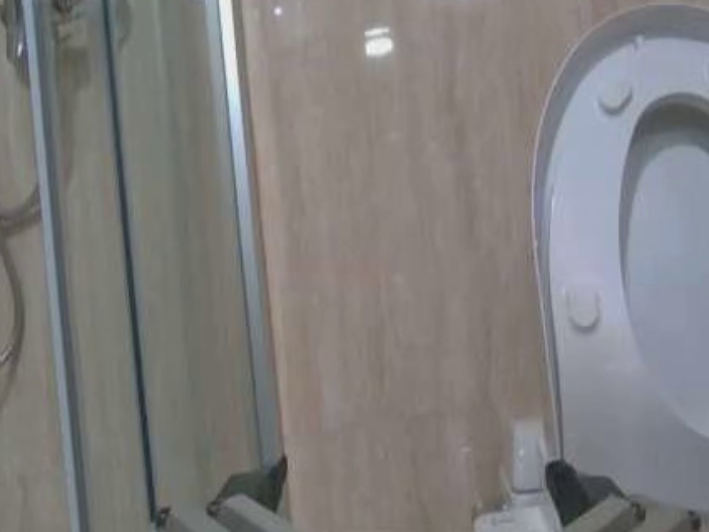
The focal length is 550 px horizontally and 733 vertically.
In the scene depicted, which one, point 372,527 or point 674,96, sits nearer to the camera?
point 674,96

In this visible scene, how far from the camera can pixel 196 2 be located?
2.866ft

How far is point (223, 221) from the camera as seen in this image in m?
0.87

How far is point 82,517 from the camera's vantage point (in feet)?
1.54

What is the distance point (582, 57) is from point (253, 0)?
575 millimetres

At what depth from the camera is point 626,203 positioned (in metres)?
0.63

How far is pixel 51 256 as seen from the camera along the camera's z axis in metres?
0.53

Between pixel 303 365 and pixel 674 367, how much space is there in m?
0.58

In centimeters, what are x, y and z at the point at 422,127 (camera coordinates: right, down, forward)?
(11.6, -17.9, 94.8)

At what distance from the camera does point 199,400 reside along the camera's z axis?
72.3 centimetres

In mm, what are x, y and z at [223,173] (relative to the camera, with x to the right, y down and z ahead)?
(-211, -109, 890)

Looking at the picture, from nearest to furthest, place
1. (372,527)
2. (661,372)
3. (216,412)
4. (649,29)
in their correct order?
(661,372), (649,29), (216,412), (372,527)

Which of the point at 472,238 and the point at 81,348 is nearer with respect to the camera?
the point at 81,348

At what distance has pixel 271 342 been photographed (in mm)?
956

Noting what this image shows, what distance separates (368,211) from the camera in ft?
3.12

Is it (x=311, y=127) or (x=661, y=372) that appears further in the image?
(x=311, y=127)

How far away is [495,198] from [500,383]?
23.9 cm

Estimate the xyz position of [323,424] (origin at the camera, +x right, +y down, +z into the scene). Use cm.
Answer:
(-5.5, 20.5, 92.9)

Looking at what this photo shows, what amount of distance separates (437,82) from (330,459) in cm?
52.1

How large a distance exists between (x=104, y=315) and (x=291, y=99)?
516 millimetres

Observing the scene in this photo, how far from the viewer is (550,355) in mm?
563

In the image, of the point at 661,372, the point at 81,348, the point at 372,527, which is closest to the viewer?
the point at 81,348

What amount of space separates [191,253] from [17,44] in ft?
1.79
